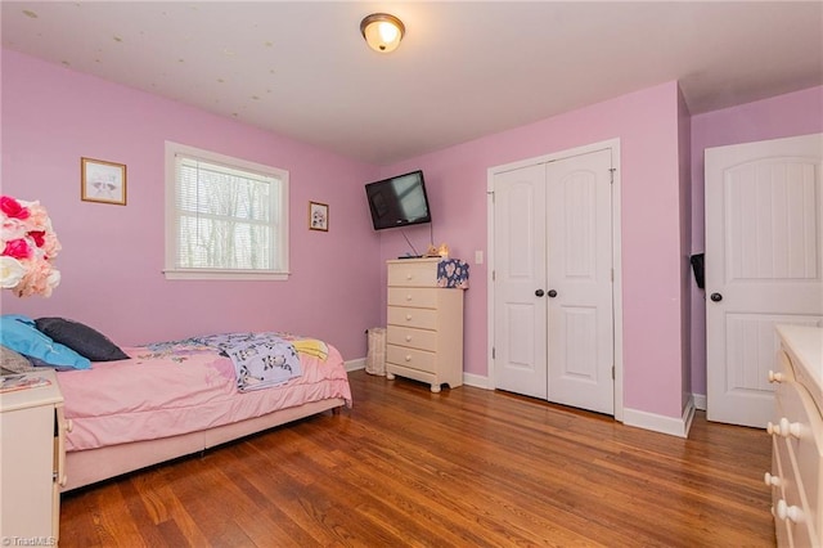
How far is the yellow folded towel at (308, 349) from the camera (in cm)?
275.6
